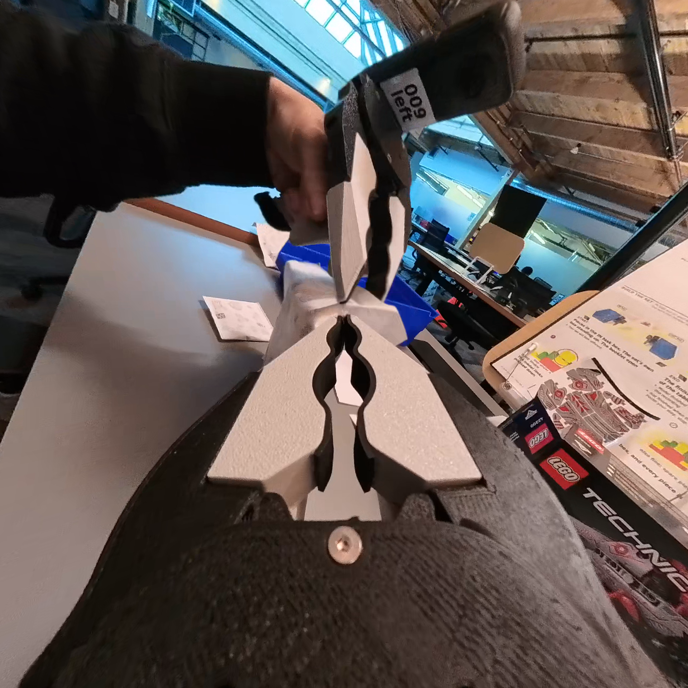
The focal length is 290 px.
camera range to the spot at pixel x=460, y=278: 6.4 ft
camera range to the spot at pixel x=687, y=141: 12.1 ft
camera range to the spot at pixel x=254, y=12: 15.8 ft
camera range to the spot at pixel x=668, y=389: 1.2 ft
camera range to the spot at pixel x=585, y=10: 9.4 ft
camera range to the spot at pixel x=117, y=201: 0.8 ft
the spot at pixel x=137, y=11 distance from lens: 13.3 ft
